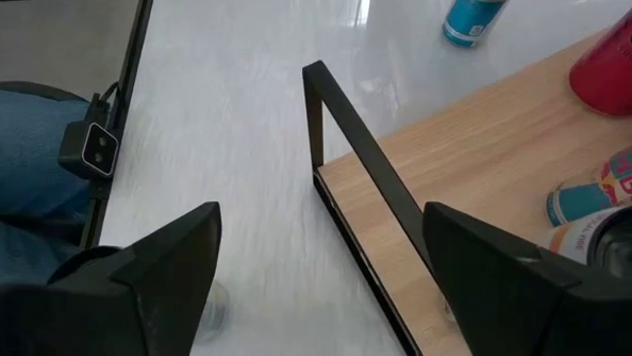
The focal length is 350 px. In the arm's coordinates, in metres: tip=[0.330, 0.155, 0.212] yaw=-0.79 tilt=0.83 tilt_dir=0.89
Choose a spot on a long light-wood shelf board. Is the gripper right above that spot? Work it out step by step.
Long light-wood shelf board: at (481, 159)
Spot straight below the gripper: (334, 294)
Offset right in the image ≈ 0.128 m
Offset up in the image ≈ 0.099 m
Image right, in the arm's axes = (cos(yaw), sin(yaw)) = (cos(-0.79), sin(-0.79)) = (0.704, -0.710)
Image up, in the arm's axes = (-sin(yaw), cos(yaw)) = (0.710, 0.704)
Move = offset right × image right + offset up × image up = 0.128 × (0.704, -0.710) + 0.099 × (0.710, 0.704) = (0.160, -0.021) m
New position = tip + move = (0.330, 0.155) + (0.160, -0.021) = (0.490, 0.134) m
Length of the move = √(0.160² + (-0.021)²) = 0.161 m
Lined up (within 0.02 m)? 0.161 ≥ 0.02, so no
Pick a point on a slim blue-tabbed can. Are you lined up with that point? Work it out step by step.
Slim blue-tabbed can: at (477, 11)
Spot straight below the gripper: (334, 294)
Offset right in the image ≈ 0.161 m
Offset up in the image ≈ 0.264 m
Image right, in the arm's axes = (cos(yaw), sin(yaw)) = (cos(-0.79), sin(-0.79)) = (0.704, -0.710)
Image up, in the arm's axes = (-sin(yaw), cos(yaw)) = (0.710, 0.704)
Move = offset right × image right + offset up × image up = 0.161 × (0.704, -0.710) + 0.264 × (0.710, 0.704) = (0.301, 0.072) m
New position = tip + move = (0.330, 0.155) + (0.301, 0.072) = (0.631, 0.227) m
Length of the move = √(0.301² + 0.072²) = 0.309 m
Lined up (within 0.02 m)? 0.309 ≥ 0.02, so no
